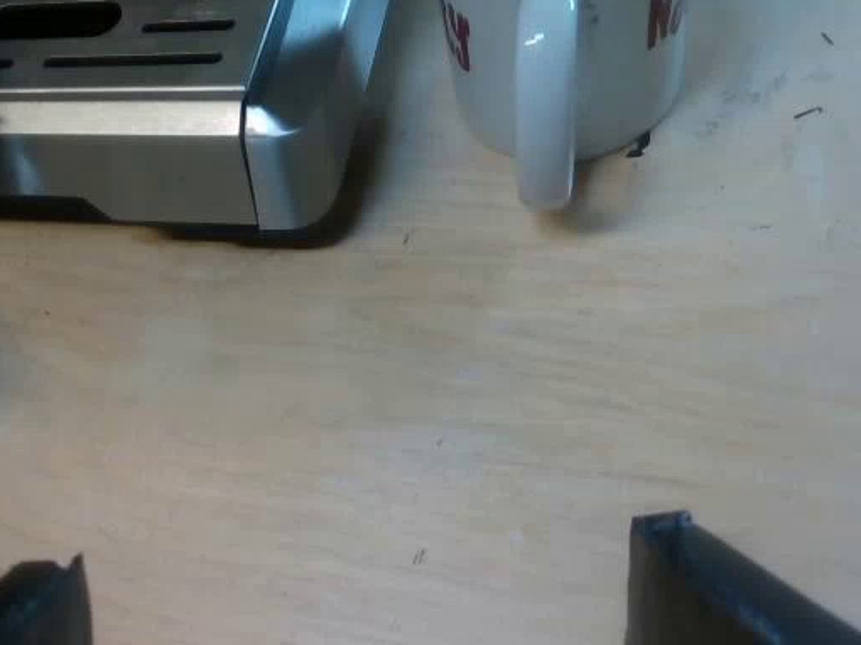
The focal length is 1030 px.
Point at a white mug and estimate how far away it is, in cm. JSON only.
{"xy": [566, 44], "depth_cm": 28.2}
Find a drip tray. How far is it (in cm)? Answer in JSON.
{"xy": [173, 90], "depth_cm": 33.8}
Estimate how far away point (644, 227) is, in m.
0.34
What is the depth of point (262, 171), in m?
0.34
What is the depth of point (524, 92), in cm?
28.6
